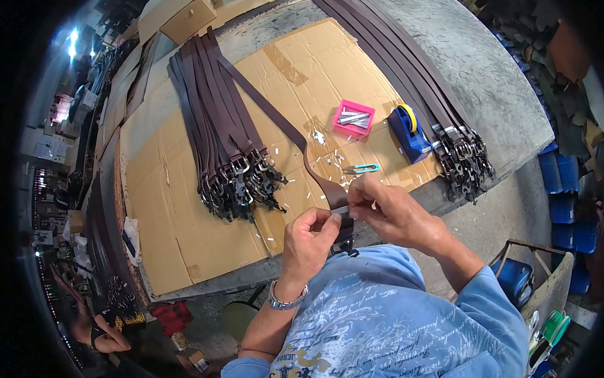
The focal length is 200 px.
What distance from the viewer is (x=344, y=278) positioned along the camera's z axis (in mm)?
331

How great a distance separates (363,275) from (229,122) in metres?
0.611

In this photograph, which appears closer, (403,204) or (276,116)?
(403,204)

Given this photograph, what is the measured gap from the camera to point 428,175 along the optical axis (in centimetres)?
48.3

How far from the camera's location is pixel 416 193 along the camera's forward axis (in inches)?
19.55

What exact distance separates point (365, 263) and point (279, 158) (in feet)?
1.276

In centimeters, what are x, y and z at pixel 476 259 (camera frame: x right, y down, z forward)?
(29.4, 12.0, 21.8)

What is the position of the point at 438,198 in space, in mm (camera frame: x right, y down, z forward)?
(398, 25, 476)

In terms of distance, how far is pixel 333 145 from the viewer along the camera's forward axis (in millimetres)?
555

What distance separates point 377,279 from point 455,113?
57.0 centimetres

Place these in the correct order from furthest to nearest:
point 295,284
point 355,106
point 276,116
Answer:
point 276,116 → point 355,106 → point 295,284

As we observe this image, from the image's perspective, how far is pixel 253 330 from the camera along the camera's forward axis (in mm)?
285

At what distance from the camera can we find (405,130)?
0.456m

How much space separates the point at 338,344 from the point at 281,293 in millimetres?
114

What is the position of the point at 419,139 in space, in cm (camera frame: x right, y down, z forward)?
(30.6, -13.2, 44.1)

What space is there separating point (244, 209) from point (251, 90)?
1.405ft

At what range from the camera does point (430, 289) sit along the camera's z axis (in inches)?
41.93

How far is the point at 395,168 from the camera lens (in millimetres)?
510

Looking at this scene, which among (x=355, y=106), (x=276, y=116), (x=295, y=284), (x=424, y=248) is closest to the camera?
(x=424, y=248)

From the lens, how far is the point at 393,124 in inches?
19.94

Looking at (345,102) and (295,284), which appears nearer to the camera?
(295,284)

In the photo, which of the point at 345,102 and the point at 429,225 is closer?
the point at 429,225

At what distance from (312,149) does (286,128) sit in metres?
0.110
